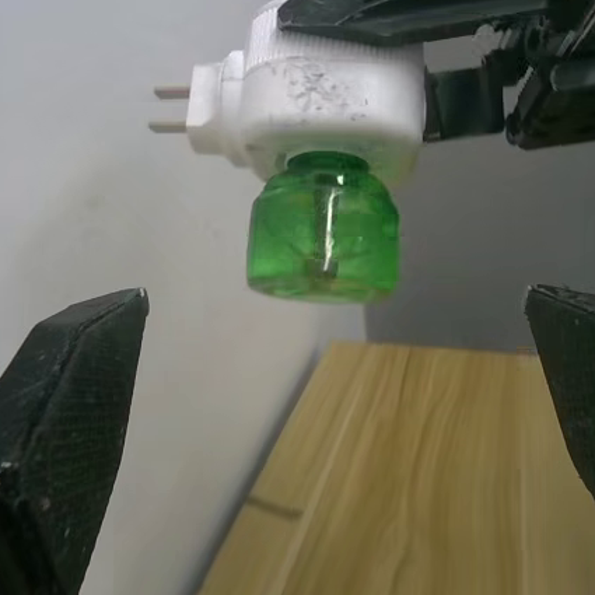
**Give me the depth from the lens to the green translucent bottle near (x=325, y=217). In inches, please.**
5.0 inches

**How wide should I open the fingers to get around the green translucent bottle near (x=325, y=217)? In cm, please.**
3.5 centimeters

